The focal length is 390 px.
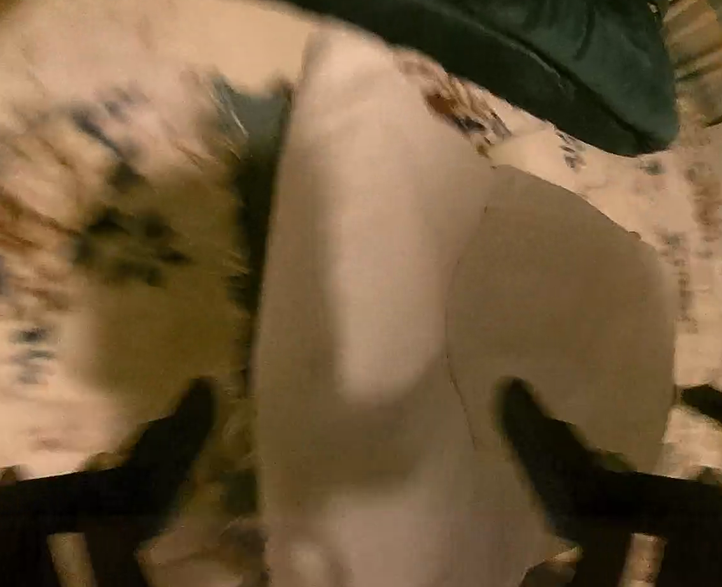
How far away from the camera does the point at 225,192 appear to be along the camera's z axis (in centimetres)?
24.4

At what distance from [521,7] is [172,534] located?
1.712ft

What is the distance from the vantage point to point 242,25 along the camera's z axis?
0.263 metres

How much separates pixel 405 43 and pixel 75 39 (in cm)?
30.3

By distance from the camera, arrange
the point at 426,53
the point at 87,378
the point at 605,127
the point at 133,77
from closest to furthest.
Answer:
the point at 87,378 → the point at 133,77 → the point at 426,53 → the point at 605,127

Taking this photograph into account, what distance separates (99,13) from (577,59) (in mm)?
491

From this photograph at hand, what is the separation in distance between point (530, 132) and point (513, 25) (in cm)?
11.6

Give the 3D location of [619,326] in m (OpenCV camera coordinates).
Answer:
(0.150, 0.021, 0.190)

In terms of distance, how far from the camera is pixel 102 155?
21.4 cm

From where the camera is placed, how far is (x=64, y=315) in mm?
189

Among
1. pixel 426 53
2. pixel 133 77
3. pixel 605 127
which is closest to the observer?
pixel 133 77

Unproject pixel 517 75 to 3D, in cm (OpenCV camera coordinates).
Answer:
(16.0, -21.7, 32.7)

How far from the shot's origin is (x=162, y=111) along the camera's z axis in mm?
231

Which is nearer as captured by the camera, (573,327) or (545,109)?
(573,327)

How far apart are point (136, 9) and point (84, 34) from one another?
52 mm

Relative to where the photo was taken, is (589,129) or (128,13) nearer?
(128,13)

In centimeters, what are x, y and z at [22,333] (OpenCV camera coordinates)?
(-21.3, 3.0, 17.6)

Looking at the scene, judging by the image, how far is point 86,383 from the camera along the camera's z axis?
7.31 inches

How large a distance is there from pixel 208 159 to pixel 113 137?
7.6 centimetres

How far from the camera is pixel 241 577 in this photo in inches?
7.32

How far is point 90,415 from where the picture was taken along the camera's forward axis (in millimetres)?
181

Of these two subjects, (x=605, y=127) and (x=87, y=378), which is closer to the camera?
(x=87, y=378)

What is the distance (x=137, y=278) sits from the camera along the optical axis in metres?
0.214
